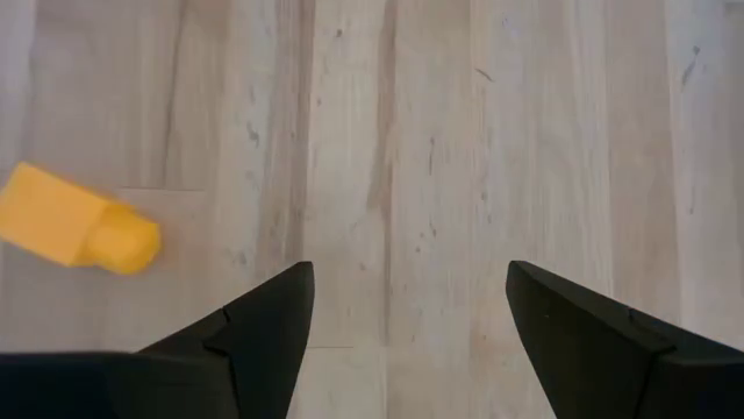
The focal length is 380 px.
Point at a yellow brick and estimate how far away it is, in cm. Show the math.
Pixel: (76, 227)
Opposite edges: (62, 265), (92, 190)
Size in the image = √((92 - 62)² + (265 - 190)²) = 81 px
True size ≈ 3.3 cm
Distance = focal length × true size / size in the image = 380 × 3.3 / 81 = 15.5 cm
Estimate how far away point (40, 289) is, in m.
0.177
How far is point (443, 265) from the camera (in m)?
0.212
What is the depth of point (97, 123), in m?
0.189
